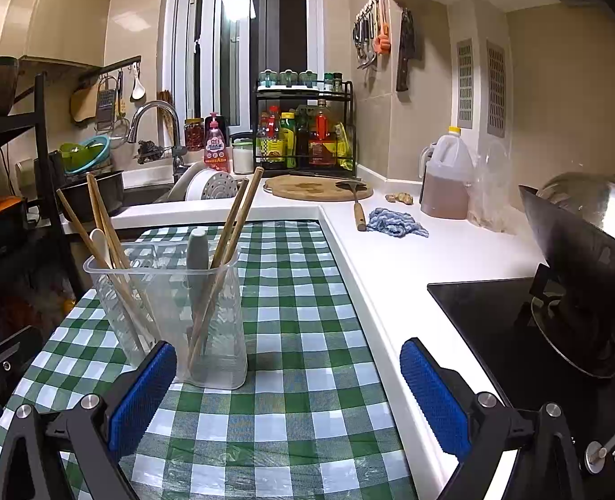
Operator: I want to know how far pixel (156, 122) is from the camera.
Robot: 1048 millimetres
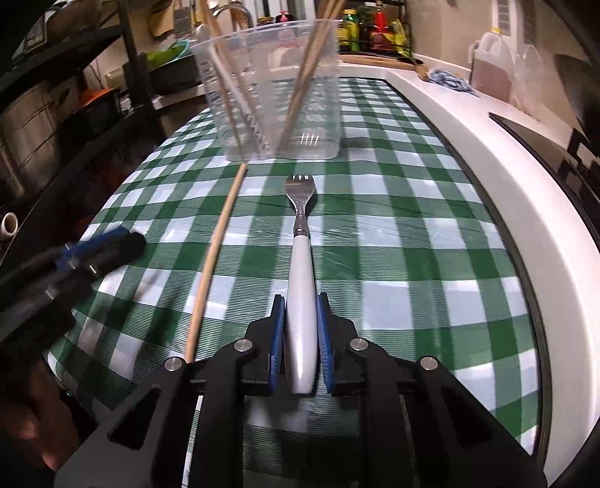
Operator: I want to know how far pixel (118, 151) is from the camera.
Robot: 638 millimetres
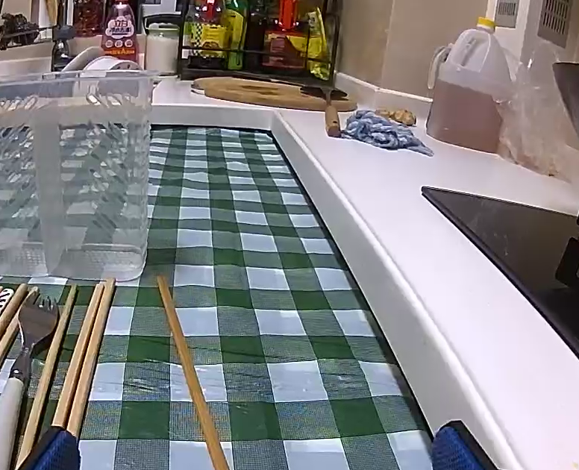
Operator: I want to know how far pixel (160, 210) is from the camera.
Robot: 449 millimetres
